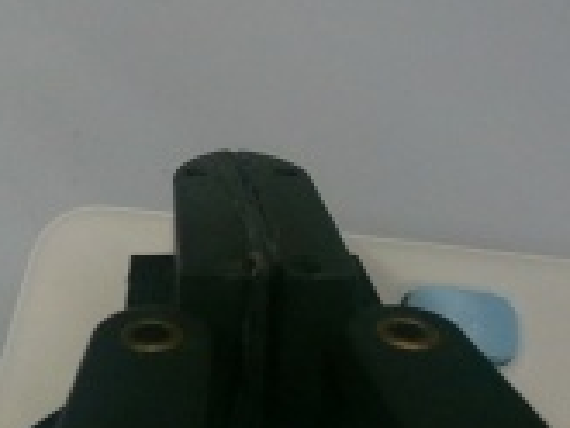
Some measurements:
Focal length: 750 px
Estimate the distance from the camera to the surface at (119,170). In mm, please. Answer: 171 millimeters.
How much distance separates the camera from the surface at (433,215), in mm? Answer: 174 millimeters.
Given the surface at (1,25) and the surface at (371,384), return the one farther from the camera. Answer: The surface at (1,25).
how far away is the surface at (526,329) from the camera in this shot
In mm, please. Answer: 131 millimeters.
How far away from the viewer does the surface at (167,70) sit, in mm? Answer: 187 millimeters.
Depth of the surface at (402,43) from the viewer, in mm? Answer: 197 millimeters.
